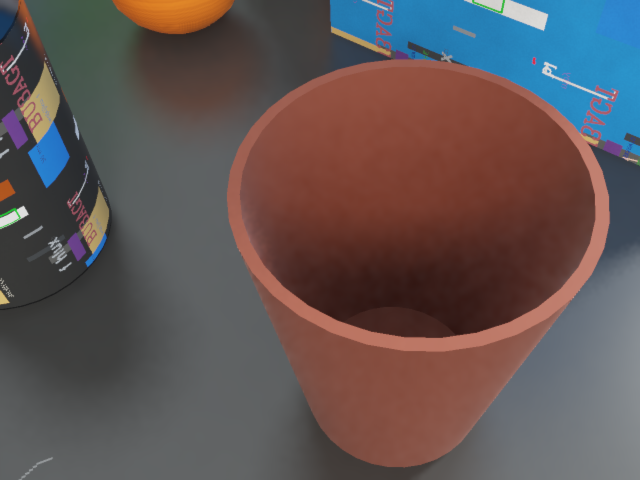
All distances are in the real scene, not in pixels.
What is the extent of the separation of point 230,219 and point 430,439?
0.297ft

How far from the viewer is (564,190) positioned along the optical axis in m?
0.180

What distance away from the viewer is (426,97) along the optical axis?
0.198 metres

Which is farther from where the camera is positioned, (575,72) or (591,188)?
(575,72)

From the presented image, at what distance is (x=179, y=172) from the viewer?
0.314 meters

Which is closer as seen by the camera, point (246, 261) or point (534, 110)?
point (246, 261)

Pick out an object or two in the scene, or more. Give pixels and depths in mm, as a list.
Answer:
- cup [413, 244]: 240 mm

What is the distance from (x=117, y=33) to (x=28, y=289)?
16.4 cm

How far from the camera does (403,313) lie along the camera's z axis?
264 millimetres

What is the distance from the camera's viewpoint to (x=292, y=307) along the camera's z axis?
5.87 inches

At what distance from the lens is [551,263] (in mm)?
187

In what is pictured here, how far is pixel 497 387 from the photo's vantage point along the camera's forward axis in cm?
18.3

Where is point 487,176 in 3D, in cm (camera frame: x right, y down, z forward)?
(4.8, -1.8, 20.7)

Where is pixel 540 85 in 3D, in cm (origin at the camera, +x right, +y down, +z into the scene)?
(9.4, -6.6, 30.9)

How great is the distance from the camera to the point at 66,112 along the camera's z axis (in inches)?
9.80

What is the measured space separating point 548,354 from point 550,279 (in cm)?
8.1

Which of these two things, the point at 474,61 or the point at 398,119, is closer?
the point at 398,119
